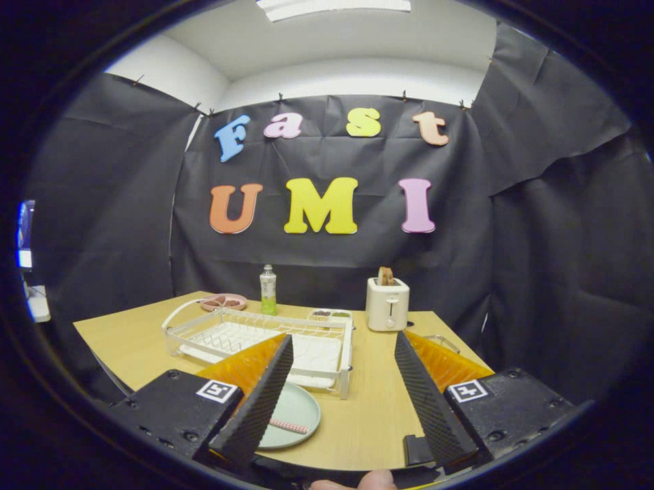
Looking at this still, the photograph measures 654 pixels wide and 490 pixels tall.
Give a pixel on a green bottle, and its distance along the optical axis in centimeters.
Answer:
(268, 289), 76.7 centimeters

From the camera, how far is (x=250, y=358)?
102 mm

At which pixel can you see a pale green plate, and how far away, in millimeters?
[297,408], 242 millimeters

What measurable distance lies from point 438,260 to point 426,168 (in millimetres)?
530

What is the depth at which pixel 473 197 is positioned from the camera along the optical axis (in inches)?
35.12

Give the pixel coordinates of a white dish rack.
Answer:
[258,337]

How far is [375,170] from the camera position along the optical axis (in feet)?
3.242

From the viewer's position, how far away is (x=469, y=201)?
898 millimetres

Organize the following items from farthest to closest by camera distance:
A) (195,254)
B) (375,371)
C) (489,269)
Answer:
(195,254) → (489,269) → (375,371)

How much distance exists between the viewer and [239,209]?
3.475ft

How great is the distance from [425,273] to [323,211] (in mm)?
579

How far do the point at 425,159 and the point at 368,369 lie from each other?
3.507 feet

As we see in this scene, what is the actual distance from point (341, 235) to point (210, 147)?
106.2 cm

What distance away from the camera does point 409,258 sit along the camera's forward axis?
954 millimetres

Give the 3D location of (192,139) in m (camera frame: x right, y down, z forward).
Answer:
(-0.956, -0.840, 1.124)

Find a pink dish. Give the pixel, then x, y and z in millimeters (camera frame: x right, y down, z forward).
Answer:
(223, 301), at (-445, 269, 826)

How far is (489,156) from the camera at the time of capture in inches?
31.83

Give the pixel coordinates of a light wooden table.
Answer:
[136, 340]

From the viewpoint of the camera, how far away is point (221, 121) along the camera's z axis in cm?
112.1

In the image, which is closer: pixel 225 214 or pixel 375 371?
pixel 375 371

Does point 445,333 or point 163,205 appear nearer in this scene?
point 445,333

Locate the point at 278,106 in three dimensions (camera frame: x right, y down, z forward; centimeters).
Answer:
(-32.6, -98.2, 106.8)

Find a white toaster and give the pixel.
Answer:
[388, 304]
